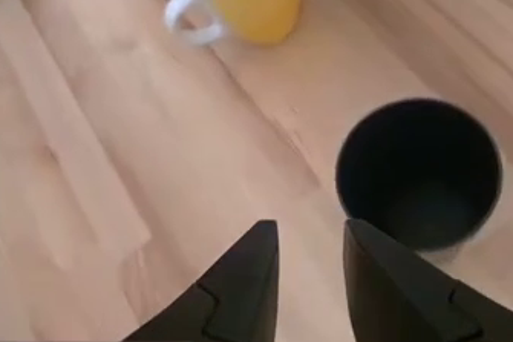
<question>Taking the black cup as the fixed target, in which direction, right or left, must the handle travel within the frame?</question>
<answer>right</answer>
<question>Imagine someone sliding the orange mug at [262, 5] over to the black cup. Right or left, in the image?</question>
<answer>right</answer>
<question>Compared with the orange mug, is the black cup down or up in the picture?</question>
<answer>down</answer>
